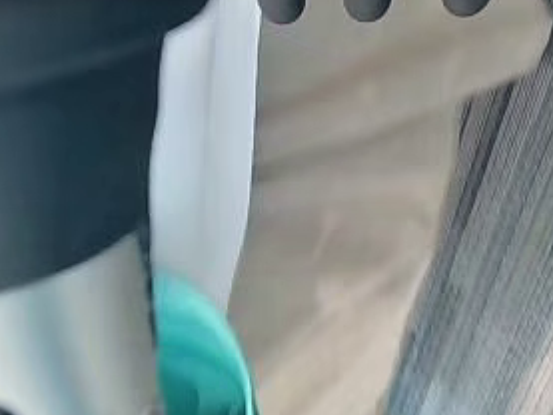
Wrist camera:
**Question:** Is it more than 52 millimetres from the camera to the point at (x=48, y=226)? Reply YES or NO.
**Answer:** YES

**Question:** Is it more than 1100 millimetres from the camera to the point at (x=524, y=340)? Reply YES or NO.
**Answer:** NO

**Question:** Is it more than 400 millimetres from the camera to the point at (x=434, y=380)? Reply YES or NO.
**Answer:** YES

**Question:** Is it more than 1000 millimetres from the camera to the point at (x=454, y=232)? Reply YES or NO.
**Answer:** NO

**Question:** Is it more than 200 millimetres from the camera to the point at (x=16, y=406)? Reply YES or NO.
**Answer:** NO

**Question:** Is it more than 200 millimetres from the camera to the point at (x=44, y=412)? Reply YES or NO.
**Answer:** NO

